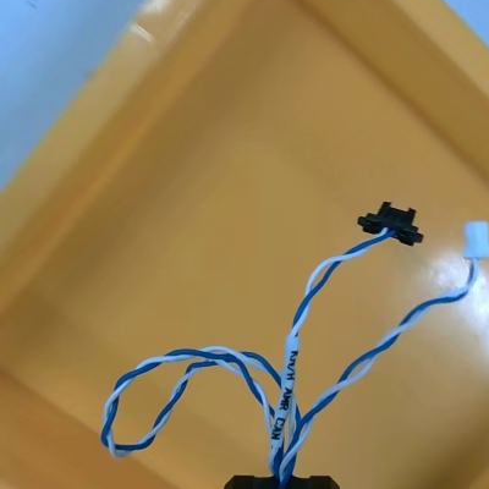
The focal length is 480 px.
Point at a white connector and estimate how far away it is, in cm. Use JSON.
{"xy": [477, 238], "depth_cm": 28.9}
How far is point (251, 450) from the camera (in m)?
0.300
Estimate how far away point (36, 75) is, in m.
0.252
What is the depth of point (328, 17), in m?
0.257
